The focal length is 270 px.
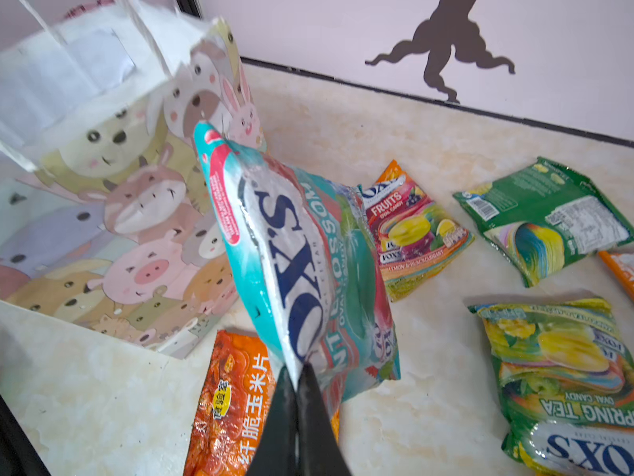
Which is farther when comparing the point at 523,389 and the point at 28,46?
the point at 523,389

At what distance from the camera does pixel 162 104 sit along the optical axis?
14.1cm

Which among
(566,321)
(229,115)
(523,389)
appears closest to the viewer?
(229,115)

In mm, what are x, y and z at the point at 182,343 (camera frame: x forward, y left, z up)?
(298, 155, -112)

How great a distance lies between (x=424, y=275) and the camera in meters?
0.337

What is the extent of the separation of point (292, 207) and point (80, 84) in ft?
0.886

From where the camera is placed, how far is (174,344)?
28.9cm

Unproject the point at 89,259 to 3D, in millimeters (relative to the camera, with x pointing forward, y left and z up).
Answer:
(158, 144, -13)

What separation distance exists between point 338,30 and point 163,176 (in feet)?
1.760

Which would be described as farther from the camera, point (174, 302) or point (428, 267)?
point (428, 267)

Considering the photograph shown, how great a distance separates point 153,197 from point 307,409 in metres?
0.156

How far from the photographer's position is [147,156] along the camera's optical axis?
0.149m

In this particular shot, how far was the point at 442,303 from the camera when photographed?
0.337m

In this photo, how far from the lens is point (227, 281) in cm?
29.7

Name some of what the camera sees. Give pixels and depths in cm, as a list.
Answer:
- Spring Tea packet [568, 371]: 26.2 cm

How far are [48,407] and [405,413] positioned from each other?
1.385 ft

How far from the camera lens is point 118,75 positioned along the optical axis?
0.240m

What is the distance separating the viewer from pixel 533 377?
0.868 ft
